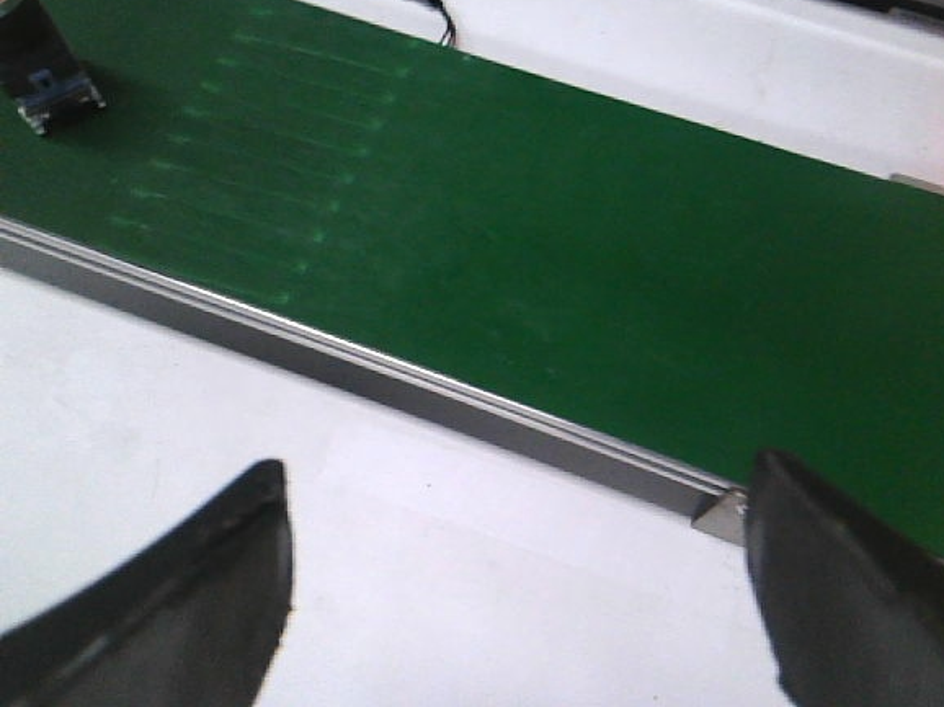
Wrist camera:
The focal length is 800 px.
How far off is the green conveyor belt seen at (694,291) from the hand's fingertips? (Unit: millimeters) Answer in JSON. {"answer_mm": 214}
